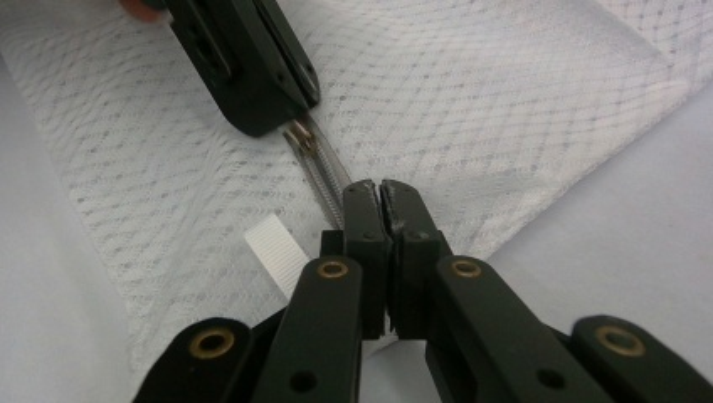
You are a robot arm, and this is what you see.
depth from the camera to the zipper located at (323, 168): 0.123 metres
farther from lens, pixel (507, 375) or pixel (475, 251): pixel (475, 251)
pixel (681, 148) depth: 0.116 metres
